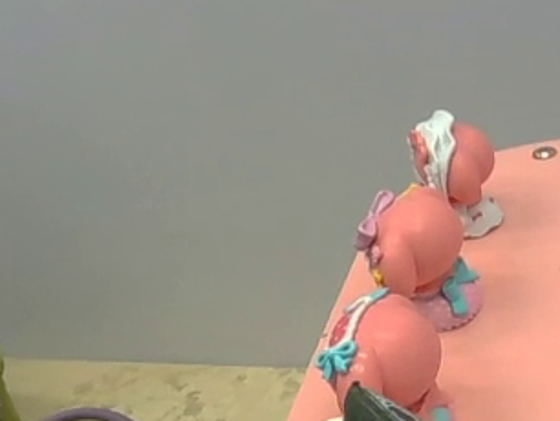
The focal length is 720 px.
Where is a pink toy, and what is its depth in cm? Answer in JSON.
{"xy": [454, 158], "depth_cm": 34.1}
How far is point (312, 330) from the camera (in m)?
0.862
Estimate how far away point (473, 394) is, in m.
0.277
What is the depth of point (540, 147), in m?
0.418
